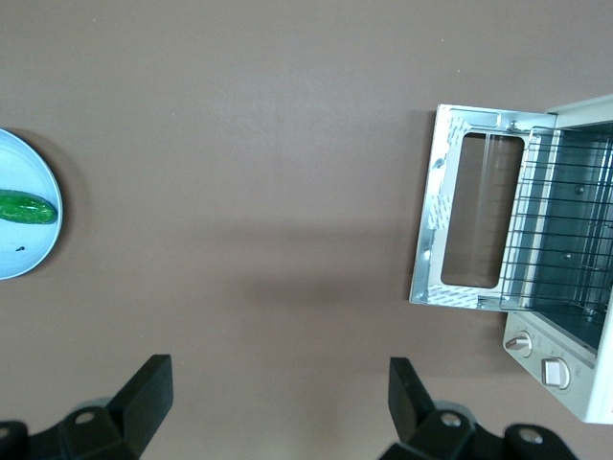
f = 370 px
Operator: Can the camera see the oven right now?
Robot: yes
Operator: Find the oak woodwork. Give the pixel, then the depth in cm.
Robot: I can't tell, because I don't see any oak woodwork.
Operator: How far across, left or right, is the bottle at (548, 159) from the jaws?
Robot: This image doesn't seem to have a bottle in it.
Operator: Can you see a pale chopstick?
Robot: no
